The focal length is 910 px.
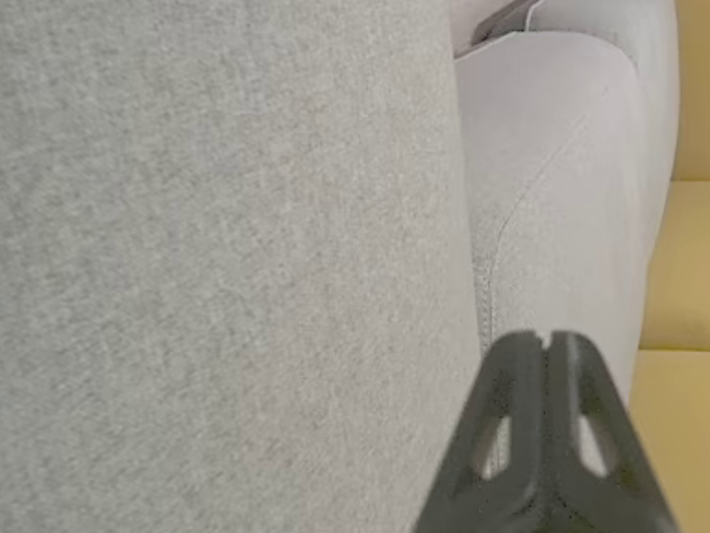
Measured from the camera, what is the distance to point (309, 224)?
239mm

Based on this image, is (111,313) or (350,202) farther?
(350,202)

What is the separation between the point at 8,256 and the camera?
151mm

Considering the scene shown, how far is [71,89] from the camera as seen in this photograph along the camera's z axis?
163mm

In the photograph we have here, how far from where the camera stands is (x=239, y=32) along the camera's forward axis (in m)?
0.208

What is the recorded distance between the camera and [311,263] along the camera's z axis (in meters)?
0.239

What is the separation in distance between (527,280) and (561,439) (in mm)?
611

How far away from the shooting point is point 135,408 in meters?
0.178

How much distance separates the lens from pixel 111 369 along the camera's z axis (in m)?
0.172

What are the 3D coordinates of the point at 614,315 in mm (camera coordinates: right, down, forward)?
(300, 57, 1021)

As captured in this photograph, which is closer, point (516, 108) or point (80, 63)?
point (80, 63)

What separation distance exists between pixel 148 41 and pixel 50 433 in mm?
73

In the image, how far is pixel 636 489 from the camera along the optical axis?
0.255 ft

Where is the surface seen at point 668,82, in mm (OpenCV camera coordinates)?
(750, -447, 2099)

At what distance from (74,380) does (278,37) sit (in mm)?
99

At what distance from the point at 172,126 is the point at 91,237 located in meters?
0.032

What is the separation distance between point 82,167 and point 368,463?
5.60 inches

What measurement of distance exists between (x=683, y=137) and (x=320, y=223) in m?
2.692

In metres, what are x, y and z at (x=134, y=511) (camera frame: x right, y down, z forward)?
(-0.040, 0.046, 0.179)

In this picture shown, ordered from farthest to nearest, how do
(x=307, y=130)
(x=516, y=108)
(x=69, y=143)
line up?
(x=516, y=108) > (x=307, y=130) > (x=69, y=143)

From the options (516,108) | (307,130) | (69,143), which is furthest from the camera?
(516,108)

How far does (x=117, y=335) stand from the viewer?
17.3 centimetres
